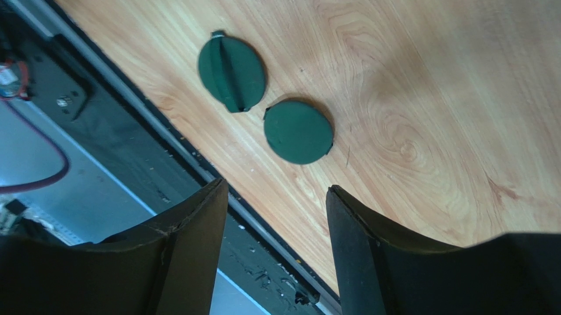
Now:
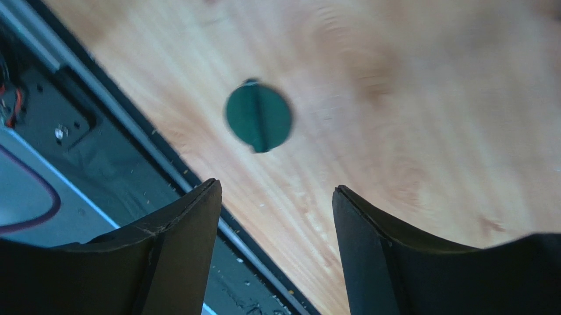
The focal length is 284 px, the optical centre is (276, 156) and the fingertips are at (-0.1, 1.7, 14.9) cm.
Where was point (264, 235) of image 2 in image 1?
[260, 202]
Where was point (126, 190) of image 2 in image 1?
[131, 157]
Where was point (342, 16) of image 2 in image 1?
out of view
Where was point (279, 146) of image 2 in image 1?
[257, 104]
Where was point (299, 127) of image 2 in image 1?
[273, 81]
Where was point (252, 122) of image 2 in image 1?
[222, 77]
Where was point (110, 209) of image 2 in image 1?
[121, 175]
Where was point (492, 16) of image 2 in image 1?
out of view
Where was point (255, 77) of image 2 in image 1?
[222, 28]
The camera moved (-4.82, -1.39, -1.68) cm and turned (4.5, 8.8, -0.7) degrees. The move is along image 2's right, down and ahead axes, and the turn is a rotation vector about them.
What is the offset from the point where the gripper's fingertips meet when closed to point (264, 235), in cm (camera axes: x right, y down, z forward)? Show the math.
Same point in image 1: (260, 202)
Lens distortion: small
With the camera's turn undone = (260, 202) rotated by (-4.5, -8.8, 0.7) degrees = (214, 226)
Parallax in x = 214 - 264 = -50 px
Pixels from centre = 214 - 276 = -62 px
Depth = (focal length · move right - pixels from centre · move ahead) / parallax = (284 · (-4.82) - (-62) · (-1.68)) / (-50) = (-1368.88 - 104.16) / (-50) = -1473.04 / (-50) = 29.5 cm
Right of the camera = (x - centre x) · depth / focal length = (264 - 276) · 29.5 / 284 = -1.2 cm
Down from the camera = (y - centre y) · depth / focal length = (235 - 156) · 29.5 / 284 = 8.2 cm
From the fingertips = (right, down, depth) - fingertips = (-1.2, 8.2, 29.5) - (-0.1, 1.7, 14.9) = (-1.1, 6.5, 14.6) cm
Between the fingers? no
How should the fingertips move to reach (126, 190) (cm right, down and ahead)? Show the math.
Same point in image 1: (131, 157)
Lens distortion: small
With the camera's turn undone = (131, 157) rotated by (-4.5, -8.8, 0.7) degrees = (70, 178)
Parallax in x = 70 - 126 = -56 px
Pixels from centre = 70 - 276 = -206 px
Depth = (focal length · move right - pixels from centre · move ahead) / parallax = (284 · (-4.82) - (-206) · (-1.68)) / (-56) = (-1368.88 - 346.08) / (-56) = -1714.96 / (-56) = 30.6 cm
Right of the camera ≈ -16.3 cm
Down from the camera ≈ 3.7 cm
From the fingertips = (right, down, depth) - fingertips = (-16.3, 3.7, 30.6) - (-0.1, 1.7, 14.9) = (-16.2, 2.0, 15.7) cm
Between the fingers? no
